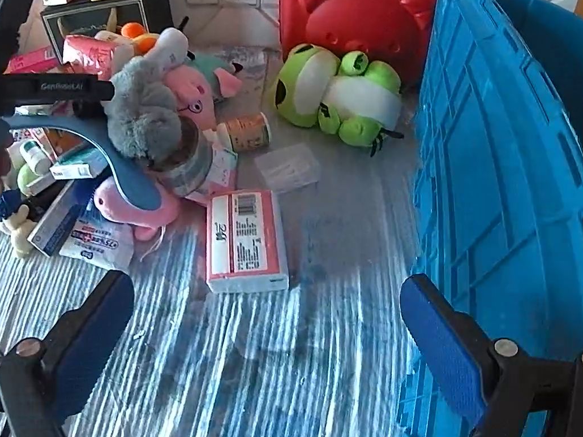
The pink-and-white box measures 8.9 cm across.
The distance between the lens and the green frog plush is 51.4 cm.
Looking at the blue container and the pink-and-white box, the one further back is the pink-and-white box.
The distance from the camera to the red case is 49.3 cm.
